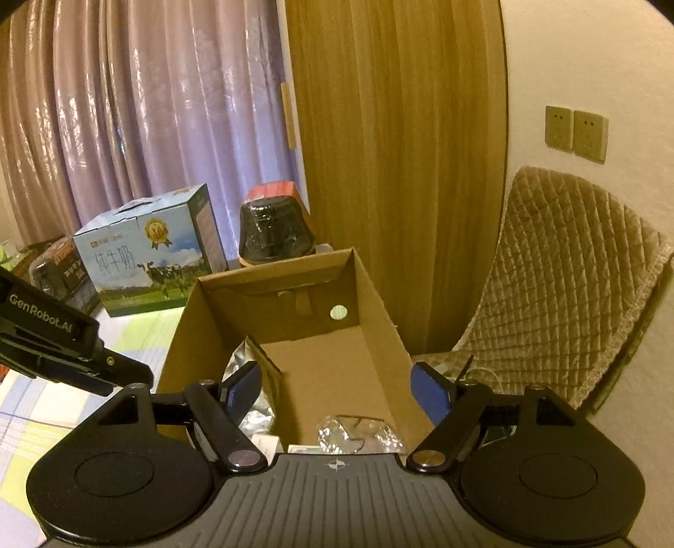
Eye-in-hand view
Can you tell how far pixel x=124, y=172 is from the camera in centimeters? Digits only. -> 119.6
Which one is deeper in the image, pixel x=232, y=122 or pixel x=439, y=315? -> pixel x=232, y=122
Does pixel x=391, y=335 lie beyond 20cm of the camera? Answer yes or no. -> yes
